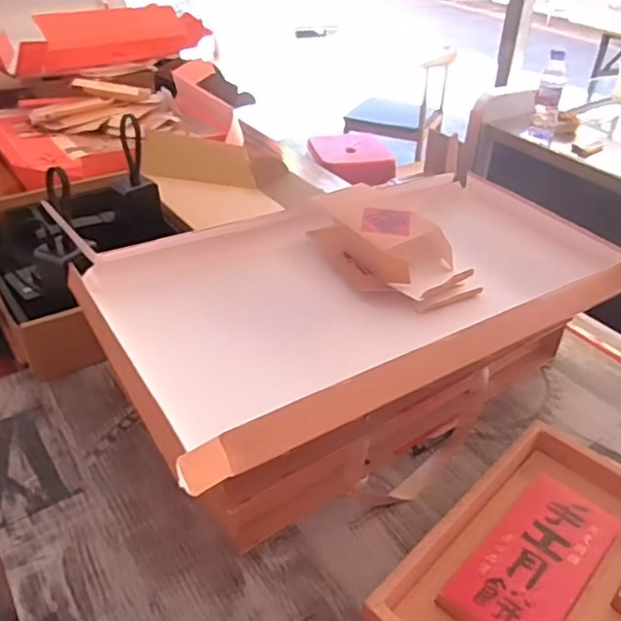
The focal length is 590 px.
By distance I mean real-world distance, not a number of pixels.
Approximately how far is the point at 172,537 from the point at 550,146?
3.695ft

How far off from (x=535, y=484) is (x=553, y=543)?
7.2 cm

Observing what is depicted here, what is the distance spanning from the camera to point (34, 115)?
4.532 feet

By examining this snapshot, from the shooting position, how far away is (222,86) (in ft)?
5.565

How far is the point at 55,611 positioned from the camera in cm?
52.5

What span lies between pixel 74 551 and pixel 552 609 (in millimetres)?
419

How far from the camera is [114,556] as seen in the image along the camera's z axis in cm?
56.5

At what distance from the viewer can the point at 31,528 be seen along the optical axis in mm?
589

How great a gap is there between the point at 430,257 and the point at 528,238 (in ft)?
0.613

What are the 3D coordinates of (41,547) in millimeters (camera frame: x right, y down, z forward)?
(-239, 215, 572)

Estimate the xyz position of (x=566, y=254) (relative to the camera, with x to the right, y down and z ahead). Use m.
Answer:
(0.317, -0.069, 0.701)

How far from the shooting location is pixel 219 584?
53.8 centimetres

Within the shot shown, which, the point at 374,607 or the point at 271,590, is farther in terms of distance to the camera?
the point at 271,590

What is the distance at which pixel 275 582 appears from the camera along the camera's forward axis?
53.8 cm

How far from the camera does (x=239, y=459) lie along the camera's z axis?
0.424 metres

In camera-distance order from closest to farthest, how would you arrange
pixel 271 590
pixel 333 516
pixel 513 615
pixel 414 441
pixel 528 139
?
pixel 513 615
pixel 271 590
pixel 333 516
pixel 414 441
pixel 528 139

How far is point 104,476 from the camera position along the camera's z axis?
0.637m

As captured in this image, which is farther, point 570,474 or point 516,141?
point 516,141

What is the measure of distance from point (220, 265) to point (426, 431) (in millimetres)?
303

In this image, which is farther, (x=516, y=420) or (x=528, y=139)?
(x=528, y=139)

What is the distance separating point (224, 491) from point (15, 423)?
331mm

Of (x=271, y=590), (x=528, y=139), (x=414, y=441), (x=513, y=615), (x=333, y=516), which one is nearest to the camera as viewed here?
(x=513, y=615)

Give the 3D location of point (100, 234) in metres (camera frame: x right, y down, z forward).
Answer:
(-0.319, -0.119, 0.962)
